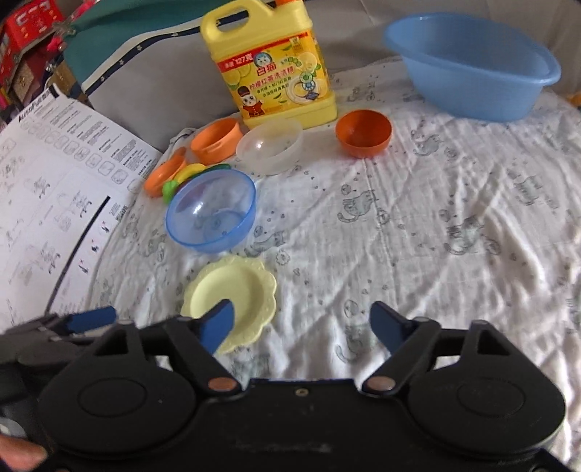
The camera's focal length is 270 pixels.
Input: Which is closest to the camera between the surface at x=308, y=302 and the small orange bowl at x=363, y=133?
1: the small orange bowl at x=363, y=133
2: the surface at x=308, y=302
Output: 2: the surface at x=308, y=302
Input: Estimate, in the real 3D scene, the distance from the small orange bowl at x=363, y=133 to the yellow detergent jug at x=270, y=69.
1: 10.6 cm
2: 15.4 cm
Output: 2: 15.4 cm
Input: Distance of the surface at x=283, y=143 from the lens?
1: 36.0 cm
2: 57.3 cm
Output: 1: 36.0 cm
